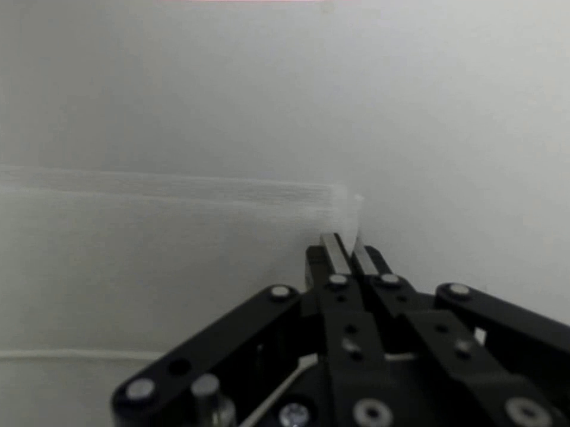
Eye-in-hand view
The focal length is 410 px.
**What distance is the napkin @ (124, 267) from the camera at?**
0.157 m

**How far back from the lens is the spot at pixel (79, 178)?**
0.151 m

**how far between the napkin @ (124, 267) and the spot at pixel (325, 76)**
0.108 m

